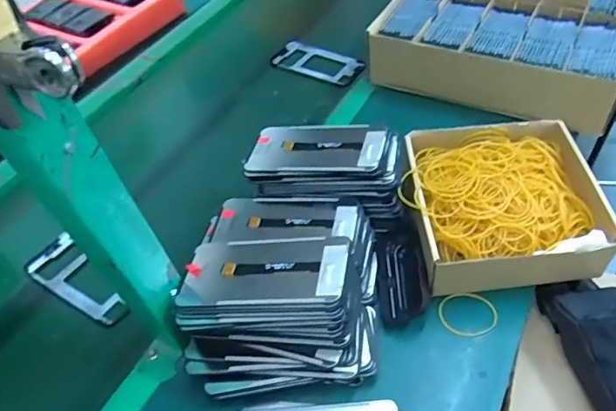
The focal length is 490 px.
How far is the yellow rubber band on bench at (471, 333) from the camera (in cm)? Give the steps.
Edge pixels: (437, 315), (498, 315)
Actual size ≈ 6.4 cm
Size in the image = 498 − 437 = 61 px
Depth = focal length × actual size ÷ size in the image = 490 × 6.4 ÷ 61 = 51.4 cm
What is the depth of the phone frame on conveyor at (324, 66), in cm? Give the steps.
Edge pixels: (278, 52), (357, 76)
Actual size ≈ 14.2 cm
Size in the image = √((357 − 278)² + (76 − 52)²) = 83 px
Depth = focal length × actual size ÷ size in the image = 490 × 14.2 ÷ 83 = 83.8 cm
